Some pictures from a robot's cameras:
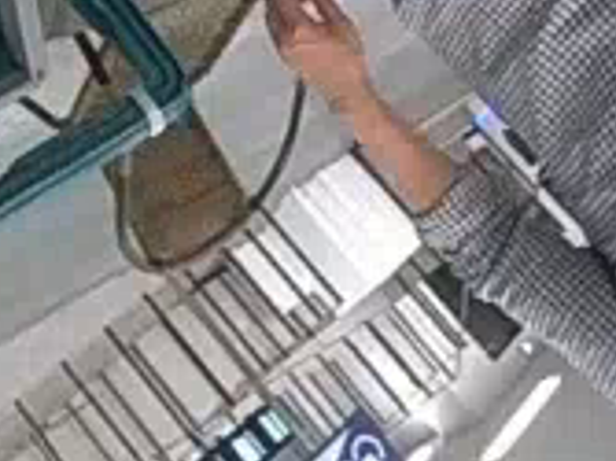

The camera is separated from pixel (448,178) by 0.842 m.
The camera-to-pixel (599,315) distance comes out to 0.780 m.
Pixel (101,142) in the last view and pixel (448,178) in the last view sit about 0.623 m from each other.
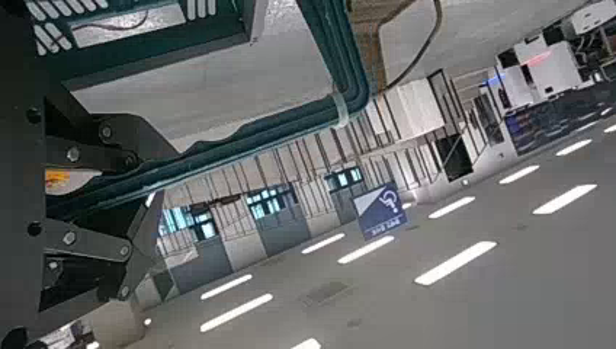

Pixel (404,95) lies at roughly 4.747 m from the camera.
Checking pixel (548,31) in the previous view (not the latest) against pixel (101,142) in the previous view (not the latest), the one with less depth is pixel (101,142) in the previous view (not the latest).
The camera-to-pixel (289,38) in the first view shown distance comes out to 0.797 m.
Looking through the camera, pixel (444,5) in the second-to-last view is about 0.784 m away.
